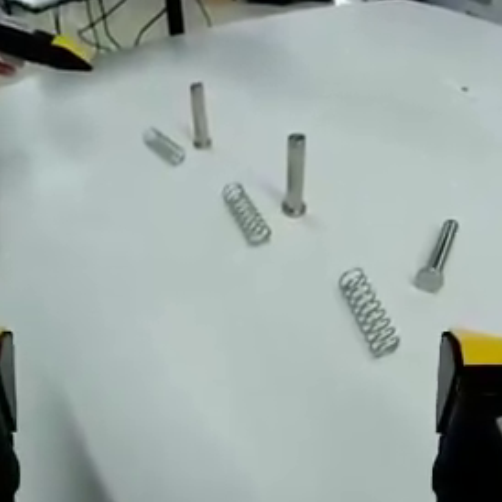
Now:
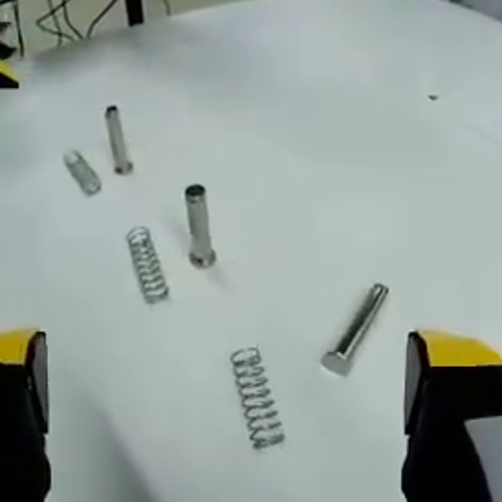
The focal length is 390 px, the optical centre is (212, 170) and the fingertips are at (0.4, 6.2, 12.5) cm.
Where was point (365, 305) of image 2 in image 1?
[442, 235]
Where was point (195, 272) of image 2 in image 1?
[289, 220]
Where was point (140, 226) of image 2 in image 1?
[233, 183]
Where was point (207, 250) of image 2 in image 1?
[299, 201]
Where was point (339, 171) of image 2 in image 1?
[397, 144]
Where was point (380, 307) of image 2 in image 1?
[453, 236]
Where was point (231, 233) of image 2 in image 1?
[315, 190]
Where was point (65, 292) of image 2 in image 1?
[164, 243]
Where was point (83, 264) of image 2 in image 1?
[179, 219]
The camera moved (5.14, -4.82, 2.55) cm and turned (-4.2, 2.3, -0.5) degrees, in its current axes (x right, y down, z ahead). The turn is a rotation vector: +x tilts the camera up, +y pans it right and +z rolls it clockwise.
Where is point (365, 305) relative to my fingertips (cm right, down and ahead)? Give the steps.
Match in image 1: (442, 235)
Lens distortion: significant, but it mostly cancels in the depth
With the camera's turn undone = (442, 235) rotated by (4.2, -2.3, 0.5) degrees = (419, 207)
Parallax in y = 207 − 305 = -98 px
Pixels from centre = 207 − 170 = 37 px
Depth = (focal length × move down − pixels from centre × move ahead) / parallax = (390 × (-4.82) − 37 × 2.55) / (-98) = (-1879.8 − 94.35) / (-98) = -1974.15 / (-98) = 20.1 cm
Right of the camera ≈ 8.7 cm
Down from the camera ≈ 7.7 cm
From the fingertips = (right, down, depth) − fingertips = (8.7, 7.7, 20.1) − (0.4, 6.2, 12.5) = (8.3, 1.5, 7.6) cm
Between the fingers? no
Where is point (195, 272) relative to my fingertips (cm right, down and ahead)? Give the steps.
Match in image 1: (289, 220)
Lens distortion: small
With the camera's turn undone = (289, 220) rotated by (4.2, -2.3, 0.5) degrees = (272, 192)
Parallax in y = 192 − 272 = -80 px
Pixels from centre = 192 − 170 = 22 px
Depth = (focal length × move down − pixels from centre × move ahead) / parallax = (390 × (-4.82) − 22 × 2.55) / (-80) = (-1879.8 − 56.1) / (-80) = -1935.9 / (-80) = 24.2 cm
Right of the camera ≈ -1.1 cm
Down from the camera ≈ 6.5 cm
From the fingertips = (right, down, depth) − fingertips = (-1.1, 6.5, 24.2) − (0.4, 6.2, 12.5) = (-1.5, 0.3, 11.7) cm
Between the fingers? no
